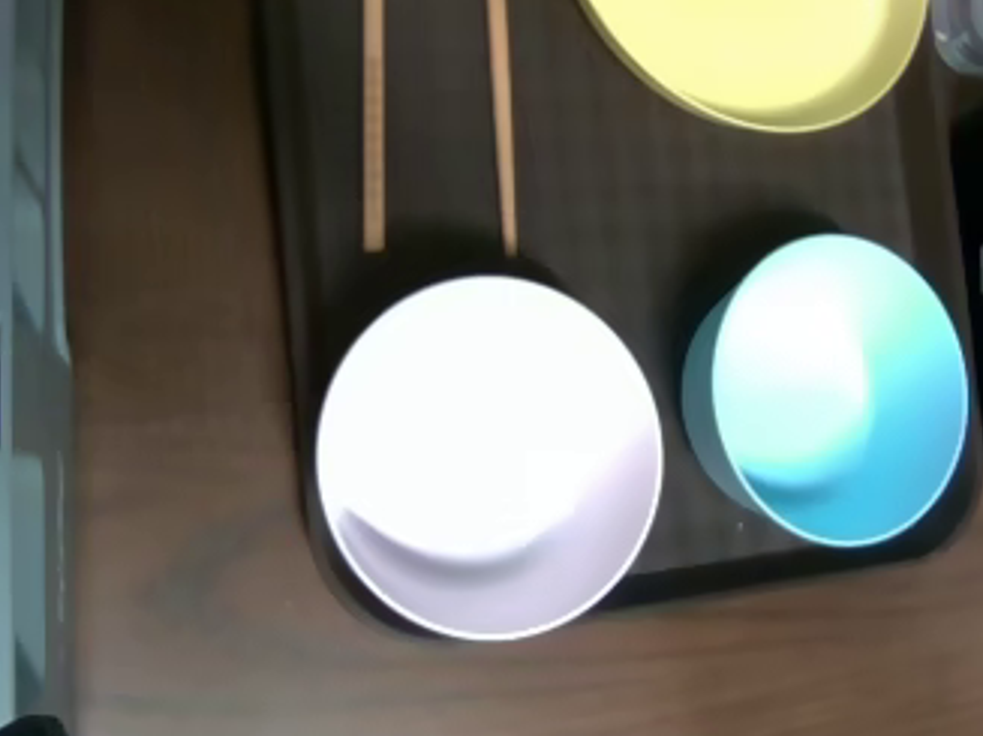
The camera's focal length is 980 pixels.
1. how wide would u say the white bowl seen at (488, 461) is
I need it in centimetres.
12.0 centimeters wide.
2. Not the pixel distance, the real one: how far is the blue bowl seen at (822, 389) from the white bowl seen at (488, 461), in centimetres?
Close to 15.0 centimeters.
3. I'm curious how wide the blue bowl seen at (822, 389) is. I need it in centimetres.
Close to 11.7 centimeters.
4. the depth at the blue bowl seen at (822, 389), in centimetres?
Maybe 41.3 centimeters.
